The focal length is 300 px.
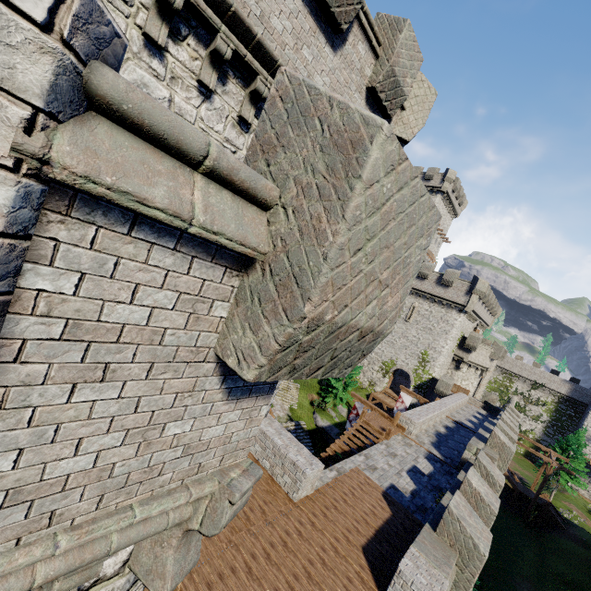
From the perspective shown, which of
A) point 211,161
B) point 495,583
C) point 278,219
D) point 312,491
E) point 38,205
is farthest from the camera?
point 495,583

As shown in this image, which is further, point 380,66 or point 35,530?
point 380,66

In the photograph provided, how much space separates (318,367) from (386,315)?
0.74 metres

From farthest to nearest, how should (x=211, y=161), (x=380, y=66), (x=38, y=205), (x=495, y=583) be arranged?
1. (x=495, y=583)
2. (x=380, y=66)
3. (x=211, y=161)
4. (x=38, y=205)

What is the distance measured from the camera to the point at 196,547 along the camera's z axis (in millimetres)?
3145

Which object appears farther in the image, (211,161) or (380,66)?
(380,66)

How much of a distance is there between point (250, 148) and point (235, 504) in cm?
318

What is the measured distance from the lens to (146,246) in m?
1.60

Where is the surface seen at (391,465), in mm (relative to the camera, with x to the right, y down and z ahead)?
(4434, 7829, 13578)

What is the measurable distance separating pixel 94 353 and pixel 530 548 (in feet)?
142

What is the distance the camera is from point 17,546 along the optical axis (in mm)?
1660

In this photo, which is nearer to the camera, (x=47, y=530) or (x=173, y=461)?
(x=47, y=530)

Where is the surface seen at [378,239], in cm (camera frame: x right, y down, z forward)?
(56, -38, 201)

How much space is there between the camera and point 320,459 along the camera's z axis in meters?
14.9

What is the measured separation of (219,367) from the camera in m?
2.32

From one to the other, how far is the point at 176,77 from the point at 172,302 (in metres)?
5.41

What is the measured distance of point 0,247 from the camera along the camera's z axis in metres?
1.12

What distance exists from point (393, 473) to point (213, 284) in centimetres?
1438

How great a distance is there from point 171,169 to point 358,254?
1183mm

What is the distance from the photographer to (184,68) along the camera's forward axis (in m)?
5.31

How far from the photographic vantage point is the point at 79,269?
1.41 meters

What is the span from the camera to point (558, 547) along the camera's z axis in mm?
29484

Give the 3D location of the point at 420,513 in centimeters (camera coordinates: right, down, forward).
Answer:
(465, 812, 1098)
